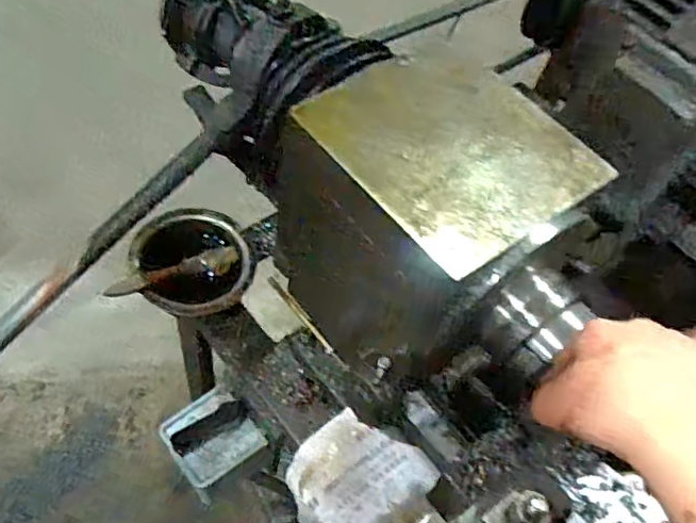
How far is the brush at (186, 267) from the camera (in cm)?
66.9
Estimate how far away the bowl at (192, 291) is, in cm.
65.9
